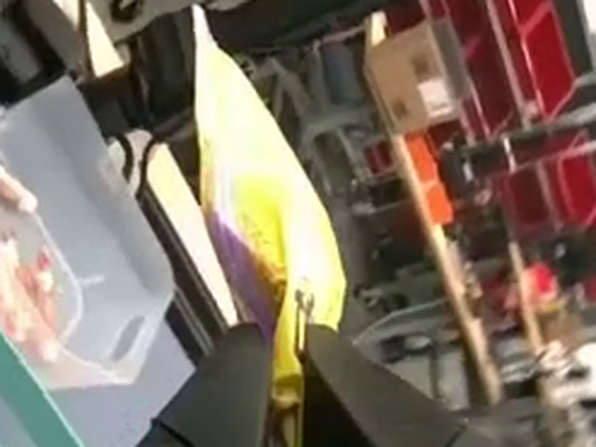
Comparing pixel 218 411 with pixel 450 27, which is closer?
pixel 218 411

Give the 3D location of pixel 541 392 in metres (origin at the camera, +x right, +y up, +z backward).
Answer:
(1.066, -0.749, -3.626)

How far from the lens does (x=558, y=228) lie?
182.41 inches

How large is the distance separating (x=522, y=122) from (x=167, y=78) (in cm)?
404.4

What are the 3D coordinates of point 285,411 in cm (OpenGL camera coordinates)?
(-0.2, -2.5, -10.3)

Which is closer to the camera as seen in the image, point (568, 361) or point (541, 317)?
point (568, 361)

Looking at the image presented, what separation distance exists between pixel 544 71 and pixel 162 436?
4560 mm

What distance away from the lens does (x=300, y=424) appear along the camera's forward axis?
9.6 cm

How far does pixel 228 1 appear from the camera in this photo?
59.9 centimetres

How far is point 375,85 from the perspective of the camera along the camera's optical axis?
289.9 centimetres

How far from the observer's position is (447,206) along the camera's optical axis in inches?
131.27

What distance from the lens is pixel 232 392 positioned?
0.08 metres

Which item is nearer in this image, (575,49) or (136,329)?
(136,329)

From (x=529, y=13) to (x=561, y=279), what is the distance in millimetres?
1502

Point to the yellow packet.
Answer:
(273, 317)

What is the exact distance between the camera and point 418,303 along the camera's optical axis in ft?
13.16

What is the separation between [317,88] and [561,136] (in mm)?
1631

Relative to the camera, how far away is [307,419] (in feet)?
0.30
